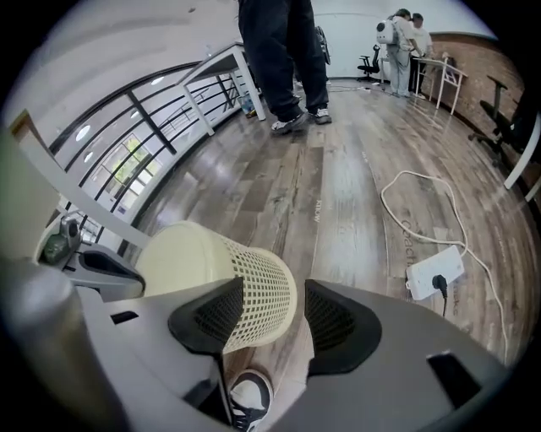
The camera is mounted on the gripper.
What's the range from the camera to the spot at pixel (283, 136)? 0.754 m
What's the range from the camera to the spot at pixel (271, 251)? 0.373 m
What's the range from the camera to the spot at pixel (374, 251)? 0.286 m
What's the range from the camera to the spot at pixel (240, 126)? 1.159 m
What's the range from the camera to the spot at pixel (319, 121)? 0.718 m
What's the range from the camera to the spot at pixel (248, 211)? 0.485 m
